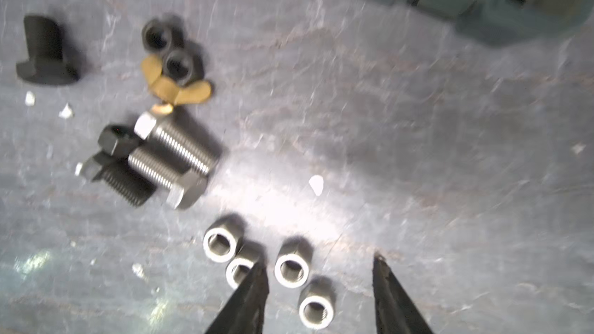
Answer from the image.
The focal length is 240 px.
Someone meant to say 'the left one' of the stored black screw near <45, 69> and the silver screw near <187, 184>, as the camera sees them, but said 'the right one' by mistake. Which did they intend, the silver screw near <187, 184> or the stored black screw near <45, 69>? -> the stored black screw
A point one quarter of the way from the stored black screw near <45, 69> toward the silver screw near <187, 184> lies on which side of the stored black screw near <45, 69>, left or right? -> right
To lose sight of the brass wing nut near <194, 94> as quickly as possible by panning, which way should the camera go, left or right? -> right
If this photo were mirrored side-to-side, on which side of centre would the black nut near <119, 141> be: right or left? -> right
